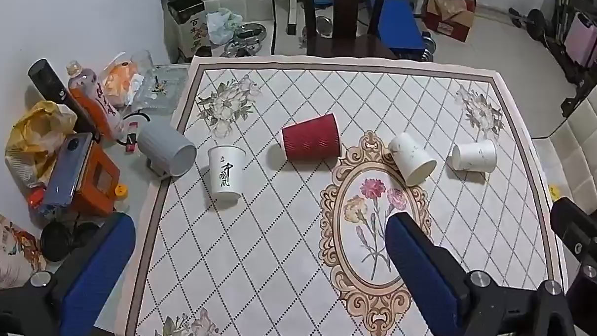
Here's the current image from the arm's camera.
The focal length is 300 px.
Query: Numbering the items starting from the image's left edge, which gets number 1, the red ribbed cup near (312,139) or the grey cylindrical cup near (170,152)?
Result: The grey cylindrical cup.
Query: Which way, right or left in the camera's view, would the grey cylindrical cup near (170,152) move if kicked on the side turned toward the red ribbed cup near (312,139)?
Result: Left.
